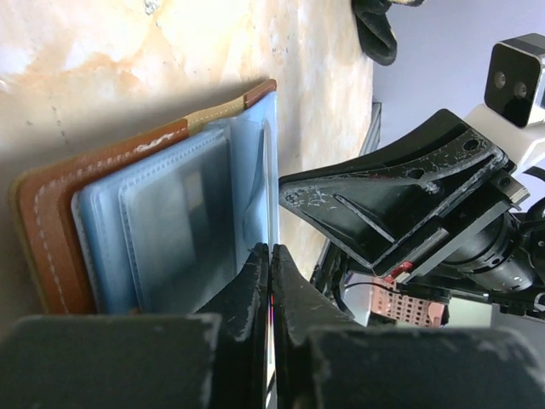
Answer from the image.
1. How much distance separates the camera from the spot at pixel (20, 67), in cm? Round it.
8cm.
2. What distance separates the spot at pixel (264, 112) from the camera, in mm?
172mm.
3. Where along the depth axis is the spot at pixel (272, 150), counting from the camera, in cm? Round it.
19cm.
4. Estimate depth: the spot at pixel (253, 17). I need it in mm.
178mm.
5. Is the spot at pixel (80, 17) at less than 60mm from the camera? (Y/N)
N.
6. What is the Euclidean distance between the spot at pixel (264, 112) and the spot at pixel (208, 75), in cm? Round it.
3cm.
